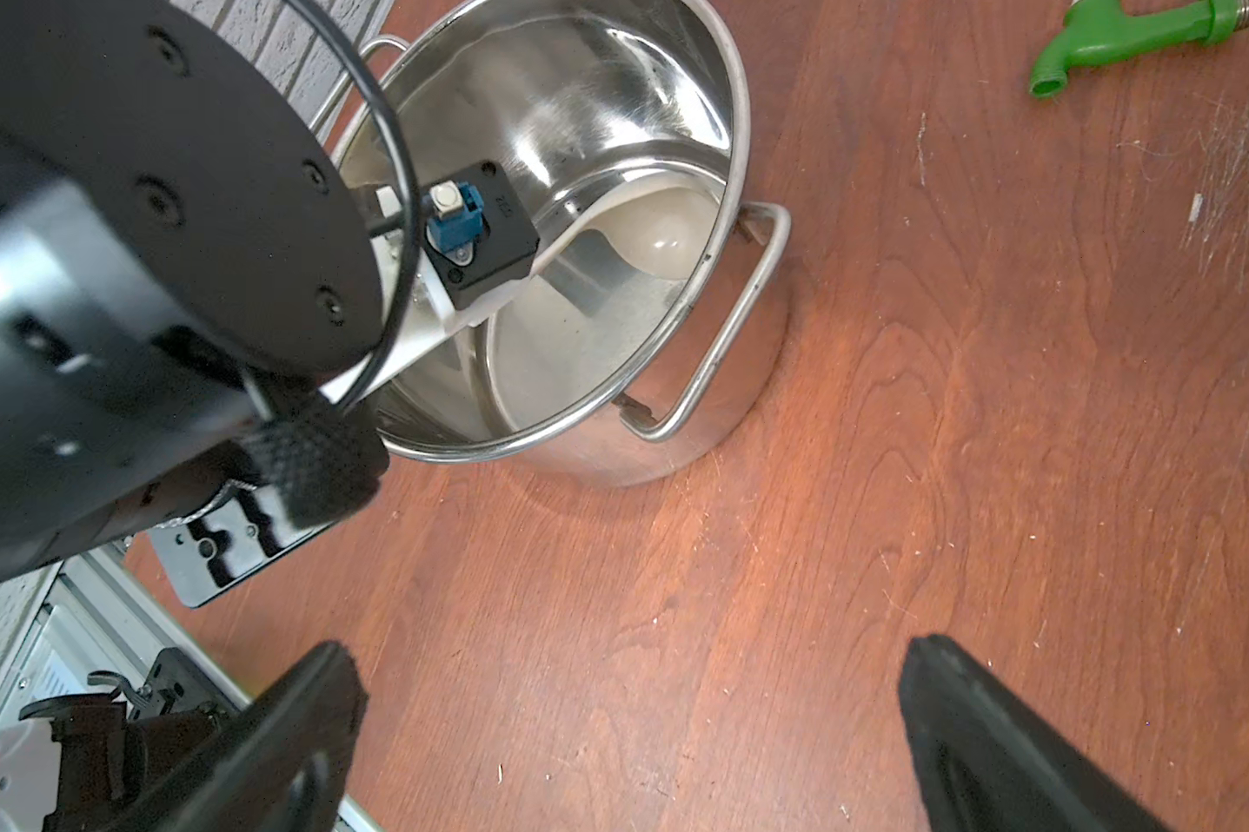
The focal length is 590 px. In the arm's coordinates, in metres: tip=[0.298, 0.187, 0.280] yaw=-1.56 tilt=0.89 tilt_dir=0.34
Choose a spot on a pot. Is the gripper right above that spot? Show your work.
Pot: at (596, 65)
Where the gripper would land: (817, 610)
Gap right in the image ≈ -0.106 m
Gap up in the image ≈ 0.326 m
Image right, in the arm's axes = (cos(yaw), sin(yaw)) = (cos(-1.56), sin(-1.56)) = (0.011, -1.000)
Image up, in the arm's axes = (-sin(yaw), cos(yaw)) = (1.000, 0.011)
Move = gap right × image right + gap up × image up = -0.106 × (0.011, -1.000) + 0.326 × (1.000, 0.011) = (0.325, 0.110) m
New position = tip + move = (0.298, 0.187) + (0.325, 0.110) = (0.623, 0.297) m
Length of the move = √(0.325² + 0.110²) = 0.343 m
Lined up (within 0.02 m)? 0.343 ≥ 0.02, so no
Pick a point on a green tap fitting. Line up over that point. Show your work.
Green tap fitting: at (1127, 38)
Where the gripper would land: (817, 610)
Gap right in the image ≈ 0.210 m
Gap up in the image ≈ 0.298 m
Image right, in the arm's axes = (cos(yaw), sin(yaw)) = (cos(-1.56), sin(-1.56)) = (0.011, -1.000)
Image up, in the arm's axes = (-sin(yaw), cos(yaw)) = (1.000, 0.011)
Move = gap right × image right + gap up × image up = 0.210 × (0.011, -1.000) + 0.298 × (1.000, 0.011) = (0.300, -0.207) m
New position = tip + move = (0.298, 0.187) + (0.300, -0.207) = (0.598, -0.020) m
Length of the move = √(0.300² + (-0.207)²) = 0.364 m
Lined up before moving (within 0.02 m)? 0.364 ≥ 0.02, so no
